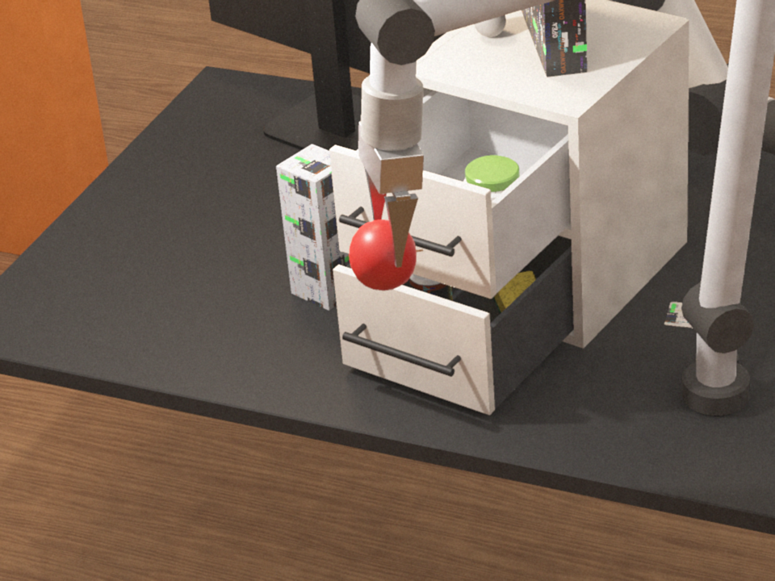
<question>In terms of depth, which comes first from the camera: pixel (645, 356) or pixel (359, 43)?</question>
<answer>Pixel (645, 356) is the nearer one.</answer>
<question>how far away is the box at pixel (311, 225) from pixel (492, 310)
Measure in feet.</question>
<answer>About 0.9 feet.</answer>
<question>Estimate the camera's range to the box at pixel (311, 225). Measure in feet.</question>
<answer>Roughly 9.2 feet.</answer>
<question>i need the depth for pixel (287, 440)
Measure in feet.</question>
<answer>12.3 feet.</answer>
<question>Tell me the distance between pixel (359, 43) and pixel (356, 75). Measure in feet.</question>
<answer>Around 5.8 feet.</answer>
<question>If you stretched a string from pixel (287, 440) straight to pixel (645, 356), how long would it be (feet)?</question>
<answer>They're about 3.9 feet apart.</answer>
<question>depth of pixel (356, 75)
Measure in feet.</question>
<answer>It's about 16.0 feet away.</answer>
